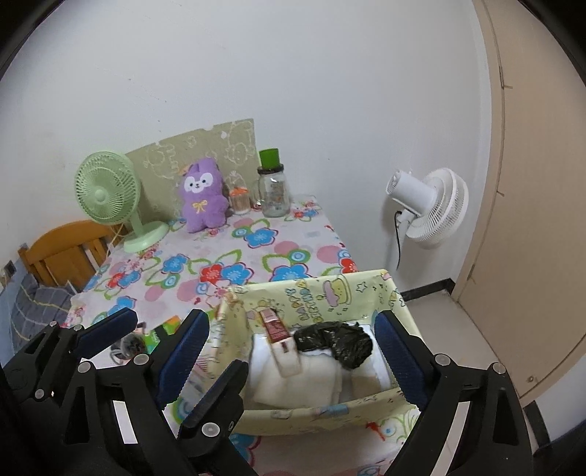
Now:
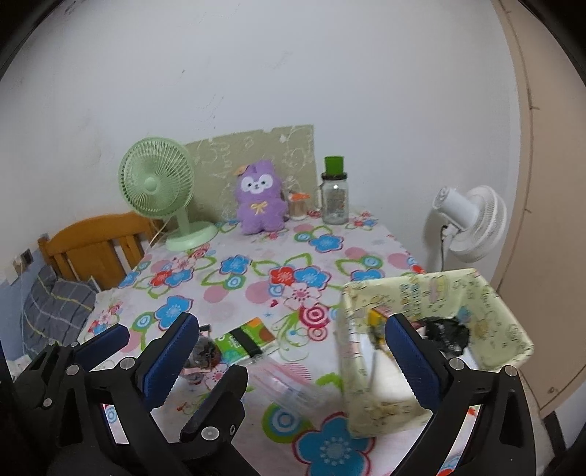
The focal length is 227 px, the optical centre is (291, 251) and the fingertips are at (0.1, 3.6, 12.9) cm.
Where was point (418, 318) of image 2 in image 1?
[314, 322]
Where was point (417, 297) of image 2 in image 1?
[311, 300]
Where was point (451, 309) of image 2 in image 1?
[362, 313]
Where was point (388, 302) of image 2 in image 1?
[277, 305]
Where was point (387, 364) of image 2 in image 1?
[272, 368]
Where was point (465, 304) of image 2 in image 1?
[377, 308]
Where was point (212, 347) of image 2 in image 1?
[137, 342]
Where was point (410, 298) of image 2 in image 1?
[302, 302]
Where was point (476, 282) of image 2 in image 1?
[386, 286]
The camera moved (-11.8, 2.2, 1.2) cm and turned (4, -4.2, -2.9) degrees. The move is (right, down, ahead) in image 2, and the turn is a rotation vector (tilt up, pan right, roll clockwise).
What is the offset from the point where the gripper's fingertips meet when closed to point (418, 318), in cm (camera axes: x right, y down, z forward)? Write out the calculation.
In image 1: (314, 322)
Lens distortion: too large to triangulate
Depth: about 26.1 cm
Right of the camera: about 17.2 cm
Down from the camera: about 9.1 cm
Offset = (right, down, depth) - fingertips = (17.2, 9.1, 26.1) - (0.1, 3.6, 12.9) = (17.1, 5.5, 13.2) cm
Would closing now pinch that exact spot? no
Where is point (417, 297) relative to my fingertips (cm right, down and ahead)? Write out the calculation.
In image 1: (311, 300)
Lens distortion: too large to triangulate
Depth: about 24.7 cm
Right of the camera: about 15.8 cm
Down from the camera: about 5.7 cm
Offset = (right, down, depth) - fingertips = (15.8, 5.7, 24.7) - (0.1, 3.6, 12.9) = (15.7, 2.1, 11.8) cm
Would closing now pinch that exact spot? no
